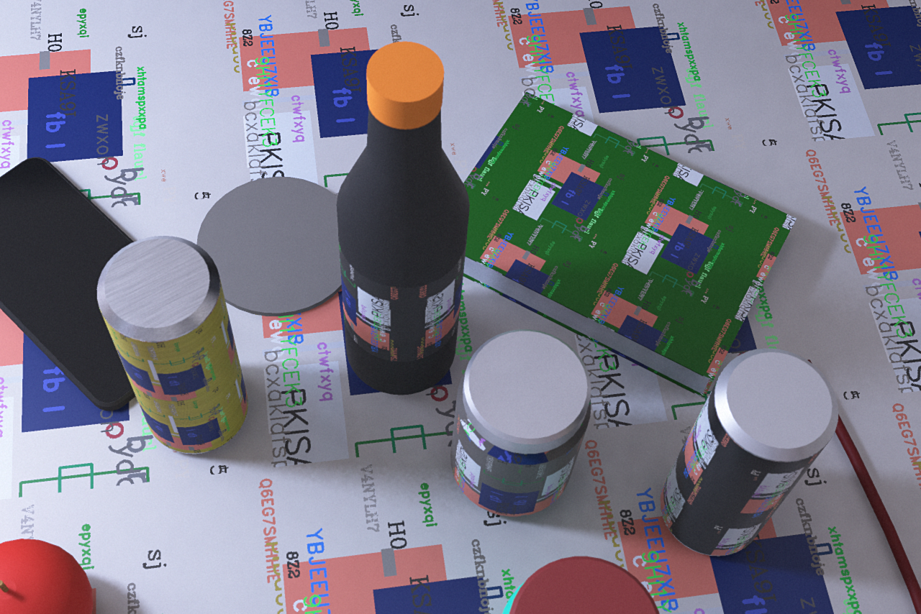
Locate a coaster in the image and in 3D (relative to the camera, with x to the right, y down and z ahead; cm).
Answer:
(275, 245), at (-10.4, -3.5, 71.4)

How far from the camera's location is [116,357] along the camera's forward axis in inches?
26.41

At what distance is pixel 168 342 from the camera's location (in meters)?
0.544

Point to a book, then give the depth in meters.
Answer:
[618,241], 0.704 meters

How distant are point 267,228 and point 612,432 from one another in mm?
225

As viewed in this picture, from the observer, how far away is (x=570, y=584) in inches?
20.11

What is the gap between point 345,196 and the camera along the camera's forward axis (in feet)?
1.833

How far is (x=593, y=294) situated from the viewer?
68.7 cm

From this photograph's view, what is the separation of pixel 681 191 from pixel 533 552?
226mm

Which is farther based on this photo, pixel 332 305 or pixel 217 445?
pixel 332 305

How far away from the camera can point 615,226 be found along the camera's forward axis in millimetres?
709

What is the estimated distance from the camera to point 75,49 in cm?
78.0

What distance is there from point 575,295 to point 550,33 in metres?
0.205

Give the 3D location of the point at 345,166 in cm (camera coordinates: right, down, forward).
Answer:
(-6.8, -8.3, 74.8)

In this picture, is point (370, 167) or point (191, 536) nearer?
point (370, 167)

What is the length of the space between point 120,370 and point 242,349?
0.065 metres

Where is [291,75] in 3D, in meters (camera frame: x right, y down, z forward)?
(-0.104, -0.142, 0.778)

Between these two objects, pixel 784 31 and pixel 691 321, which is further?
pixel 784 31

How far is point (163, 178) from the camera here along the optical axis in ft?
2.419
